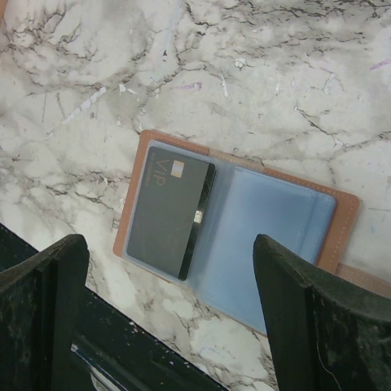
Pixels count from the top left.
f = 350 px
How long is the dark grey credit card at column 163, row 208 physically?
Physically, the dark grey credit card at column 163, row 208 is about 0.085 m in length.
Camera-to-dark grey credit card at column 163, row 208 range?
In camera coordinates, the dark grey credit card at column 163, row 208 has a depth of 0.254 m.
